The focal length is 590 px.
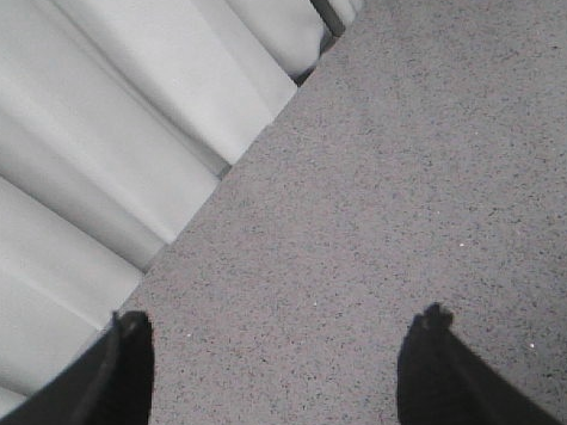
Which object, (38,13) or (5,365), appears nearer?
(38,13)

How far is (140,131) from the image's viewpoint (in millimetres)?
560

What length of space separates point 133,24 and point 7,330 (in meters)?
0.296

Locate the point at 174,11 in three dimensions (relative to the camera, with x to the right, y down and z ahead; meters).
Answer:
(-0.099, -0.184, 0.531)

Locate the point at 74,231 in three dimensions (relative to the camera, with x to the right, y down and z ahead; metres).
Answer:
(-0.194, 0.017, 0.548)

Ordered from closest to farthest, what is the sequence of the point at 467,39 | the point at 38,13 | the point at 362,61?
the point at 38,13 → the point at 467,39 → the point at 362,61

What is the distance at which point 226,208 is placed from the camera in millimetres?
629

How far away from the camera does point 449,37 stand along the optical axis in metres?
0.638

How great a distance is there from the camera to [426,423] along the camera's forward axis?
0.326 feet

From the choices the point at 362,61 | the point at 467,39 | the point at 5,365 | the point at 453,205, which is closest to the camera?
the point at 453,205

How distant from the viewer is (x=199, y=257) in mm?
604

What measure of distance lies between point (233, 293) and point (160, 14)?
265 millimetres

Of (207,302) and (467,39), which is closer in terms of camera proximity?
(207,302)

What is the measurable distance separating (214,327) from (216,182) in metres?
0.179

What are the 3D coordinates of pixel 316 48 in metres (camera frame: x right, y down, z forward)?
(0.043, -0.211, 0.749)

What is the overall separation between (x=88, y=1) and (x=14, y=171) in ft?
0.518

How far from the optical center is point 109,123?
528 mm

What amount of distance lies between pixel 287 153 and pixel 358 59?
0.148m

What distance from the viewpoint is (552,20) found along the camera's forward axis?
59.2 cm

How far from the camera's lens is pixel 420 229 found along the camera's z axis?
51.7 centimetres

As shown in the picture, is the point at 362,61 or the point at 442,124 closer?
the point at 442,124

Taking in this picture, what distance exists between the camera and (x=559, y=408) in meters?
0.398
